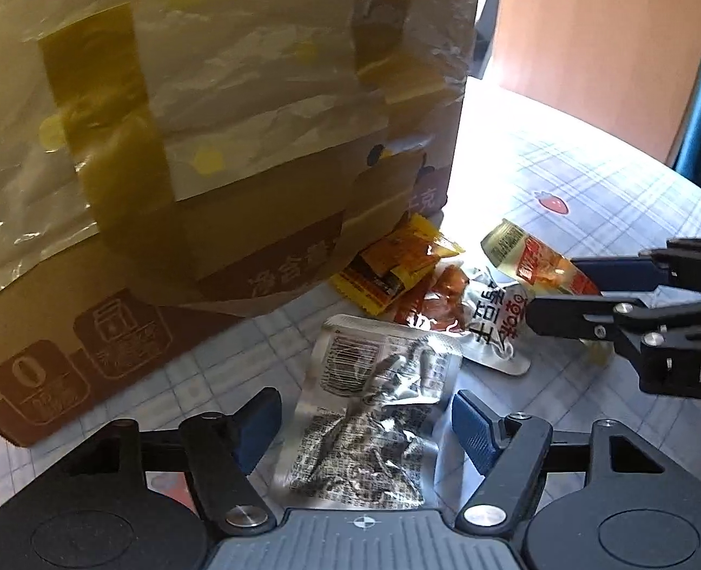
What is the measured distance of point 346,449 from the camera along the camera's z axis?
14.9 centimetres

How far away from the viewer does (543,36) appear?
434 millimetres

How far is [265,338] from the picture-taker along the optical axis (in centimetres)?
19.0

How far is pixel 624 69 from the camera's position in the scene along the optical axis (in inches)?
14.14

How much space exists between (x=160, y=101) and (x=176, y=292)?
0.252 feet

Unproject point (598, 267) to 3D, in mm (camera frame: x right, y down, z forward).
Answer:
(128, -10, 181)

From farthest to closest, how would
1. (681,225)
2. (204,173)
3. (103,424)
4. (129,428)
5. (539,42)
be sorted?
(539,42) > (681,225) > (103,424) > (204,173) > (129,428)

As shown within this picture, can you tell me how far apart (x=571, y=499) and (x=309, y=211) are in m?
0.149

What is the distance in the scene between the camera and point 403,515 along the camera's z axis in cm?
5.9

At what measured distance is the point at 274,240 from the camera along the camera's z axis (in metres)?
0.172

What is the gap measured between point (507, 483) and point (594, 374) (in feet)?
0.457

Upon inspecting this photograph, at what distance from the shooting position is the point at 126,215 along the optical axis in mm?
118

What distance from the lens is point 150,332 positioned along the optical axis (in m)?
0.155

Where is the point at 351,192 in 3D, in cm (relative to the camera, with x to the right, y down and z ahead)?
(0.0, -4.3, 18.7)

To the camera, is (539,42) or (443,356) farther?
(539,42)

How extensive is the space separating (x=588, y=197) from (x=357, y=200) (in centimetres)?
21.2

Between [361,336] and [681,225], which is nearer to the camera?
[361,336]

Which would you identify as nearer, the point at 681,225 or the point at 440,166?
the point at 440,166

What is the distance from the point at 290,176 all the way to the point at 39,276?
0.336 feet

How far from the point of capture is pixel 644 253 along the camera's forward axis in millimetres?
165

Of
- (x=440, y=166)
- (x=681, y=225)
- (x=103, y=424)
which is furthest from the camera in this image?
(x=681, y=225)

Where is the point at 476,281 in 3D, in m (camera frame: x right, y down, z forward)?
(0.066, -0.002, 0.205)
